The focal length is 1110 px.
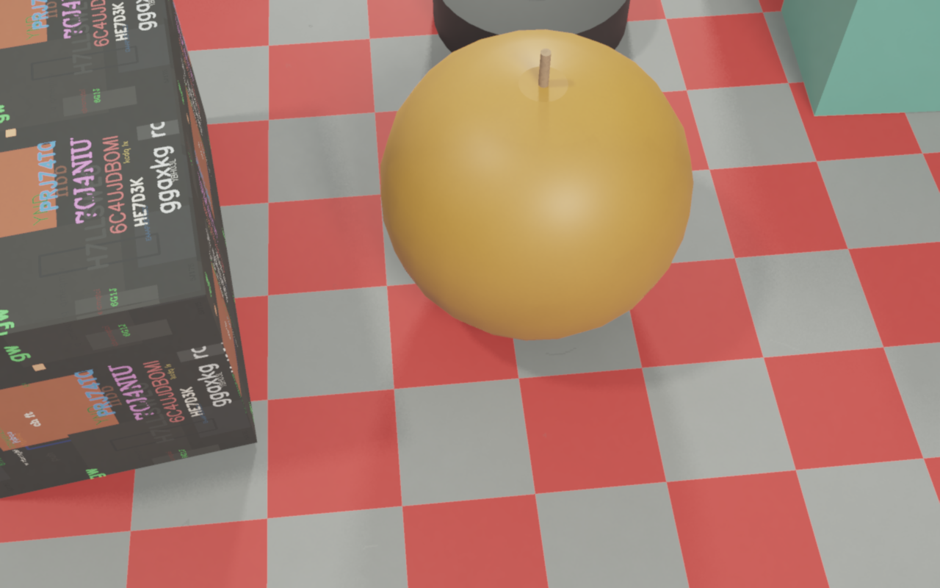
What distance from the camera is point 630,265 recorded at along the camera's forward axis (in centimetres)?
26.9

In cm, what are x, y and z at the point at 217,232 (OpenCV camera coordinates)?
(-7.0, -1.7, 30.7)

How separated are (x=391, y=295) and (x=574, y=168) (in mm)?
86

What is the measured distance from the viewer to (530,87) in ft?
0.866

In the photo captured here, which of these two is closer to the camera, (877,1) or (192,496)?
(192,496)

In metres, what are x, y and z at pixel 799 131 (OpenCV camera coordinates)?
(0.106, -0.052, 0.358)

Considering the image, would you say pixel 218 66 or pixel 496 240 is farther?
pixel 218 66

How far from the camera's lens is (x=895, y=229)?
33.6 cm

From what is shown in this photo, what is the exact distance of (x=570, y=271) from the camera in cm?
26.3

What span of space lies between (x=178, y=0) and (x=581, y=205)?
0.205 meters

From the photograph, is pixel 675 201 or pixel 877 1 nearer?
pixel 675 201

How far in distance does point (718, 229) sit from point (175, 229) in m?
0.167

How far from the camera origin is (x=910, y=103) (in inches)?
14.13

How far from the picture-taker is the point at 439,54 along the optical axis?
1.239 feet

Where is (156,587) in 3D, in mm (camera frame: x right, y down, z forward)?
(-77, 72, 273)

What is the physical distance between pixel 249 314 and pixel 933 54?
22.2 centimetres

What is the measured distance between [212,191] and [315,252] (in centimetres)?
3.5

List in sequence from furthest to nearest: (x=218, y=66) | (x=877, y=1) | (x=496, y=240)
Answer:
(x=218, y=66), (x=877, y=1), (x=496, y=240)

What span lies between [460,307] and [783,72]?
163mm

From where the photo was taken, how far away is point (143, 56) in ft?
0.904

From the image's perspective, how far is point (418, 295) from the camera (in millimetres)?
322

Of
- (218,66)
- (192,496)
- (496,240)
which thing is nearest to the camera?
(496,240)

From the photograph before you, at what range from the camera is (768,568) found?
276 mm
